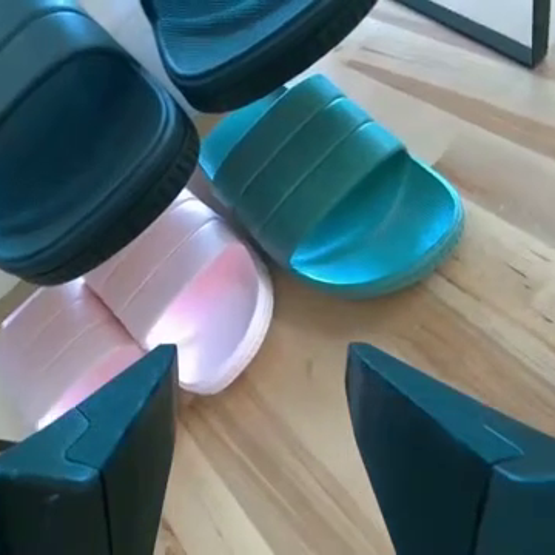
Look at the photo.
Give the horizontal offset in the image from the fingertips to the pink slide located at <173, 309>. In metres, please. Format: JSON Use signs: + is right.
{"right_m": -0.040}
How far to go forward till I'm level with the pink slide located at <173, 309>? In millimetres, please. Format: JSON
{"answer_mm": 186}
